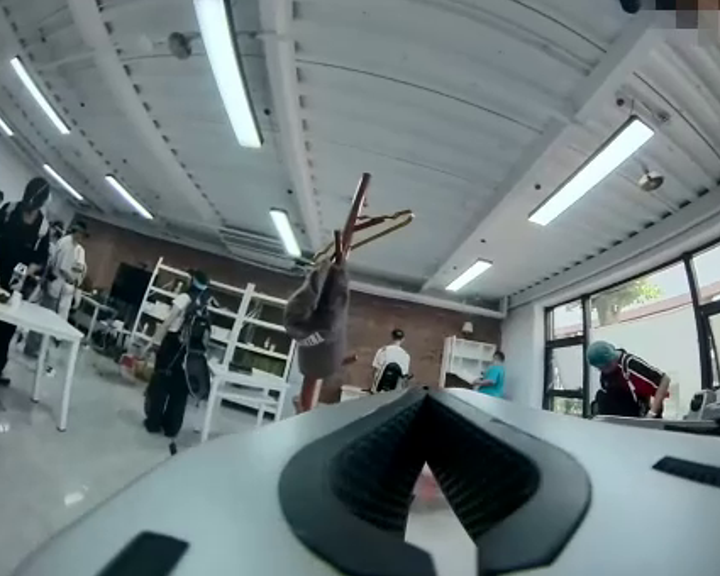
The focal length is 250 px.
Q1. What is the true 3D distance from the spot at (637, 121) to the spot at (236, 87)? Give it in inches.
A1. 95.9 in

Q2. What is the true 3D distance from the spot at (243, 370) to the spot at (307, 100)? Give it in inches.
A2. 104.0 in

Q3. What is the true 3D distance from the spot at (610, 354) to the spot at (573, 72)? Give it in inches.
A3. 80.1 in

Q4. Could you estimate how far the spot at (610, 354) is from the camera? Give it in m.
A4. Estimated at 1.345 m.

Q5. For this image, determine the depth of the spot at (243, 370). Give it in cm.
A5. Its depth is about 273.1 cm.

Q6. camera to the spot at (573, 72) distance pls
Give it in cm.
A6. Somewhere near 86.1 cm.

